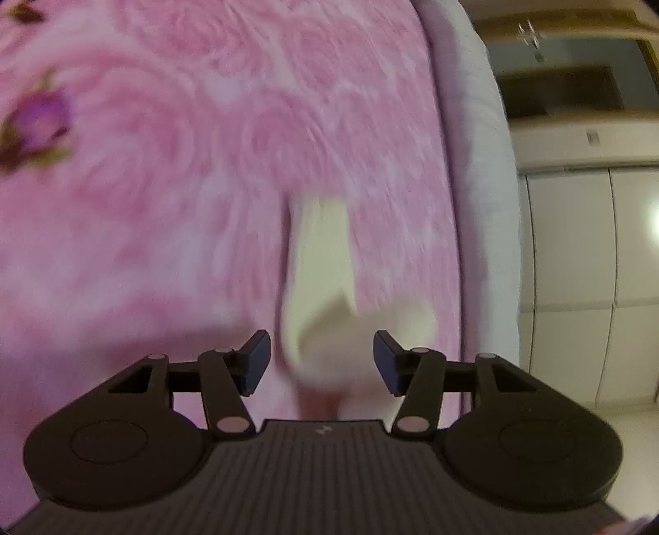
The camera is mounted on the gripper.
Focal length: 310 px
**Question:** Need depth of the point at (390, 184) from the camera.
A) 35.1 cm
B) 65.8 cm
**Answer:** A) 35.1 cm

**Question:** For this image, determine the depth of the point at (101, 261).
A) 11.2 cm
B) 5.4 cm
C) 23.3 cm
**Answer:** A) 11.2 cm

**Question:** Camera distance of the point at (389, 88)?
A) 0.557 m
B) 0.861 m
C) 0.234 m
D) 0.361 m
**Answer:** D) 0.361 m

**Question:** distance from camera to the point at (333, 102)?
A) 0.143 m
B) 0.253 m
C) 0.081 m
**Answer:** B) 0.253 m

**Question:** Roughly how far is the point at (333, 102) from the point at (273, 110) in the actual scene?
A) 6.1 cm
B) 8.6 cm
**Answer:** B) 8.6 cm

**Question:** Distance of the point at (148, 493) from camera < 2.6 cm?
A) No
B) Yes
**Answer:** A) No

